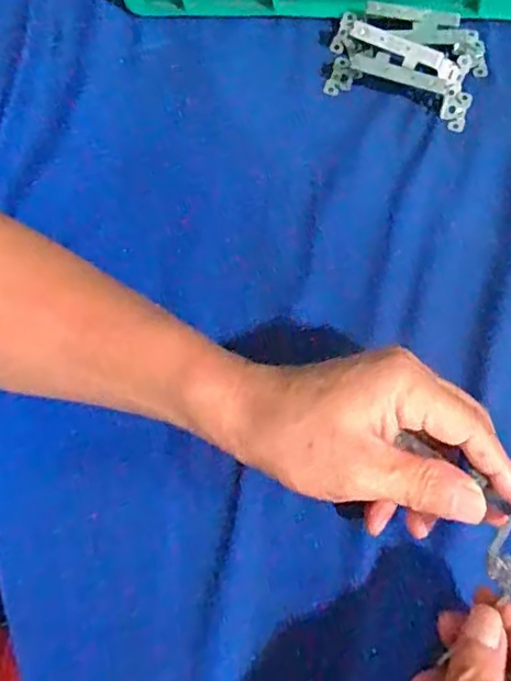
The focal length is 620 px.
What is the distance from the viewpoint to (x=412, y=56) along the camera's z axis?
0.387 m

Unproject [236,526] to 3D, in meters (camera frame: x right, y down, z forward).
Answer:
(-0.004, 0.092, 0.372)

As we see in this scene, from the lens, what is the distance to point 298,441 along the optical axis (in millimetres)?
297

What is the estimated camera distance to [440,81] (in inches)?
15.03

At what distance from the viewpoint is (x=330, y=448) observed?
0.962 ft

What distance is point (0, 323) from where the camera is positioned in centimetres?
35.0

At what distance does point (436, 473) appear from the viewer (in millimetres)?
297

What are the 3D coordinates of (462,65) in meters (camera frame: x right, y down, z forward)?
(0.150, -0.200, 0.400)

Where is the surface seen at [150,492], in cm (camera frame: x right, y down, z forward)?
(-5.0, 7.4, 38.1)

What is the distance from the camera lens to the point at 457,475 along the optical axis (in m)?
0.297

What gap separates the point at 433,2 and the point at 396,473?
340mm

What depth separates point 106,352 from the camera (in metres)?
0.339

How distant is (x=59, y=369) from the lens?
0.353m
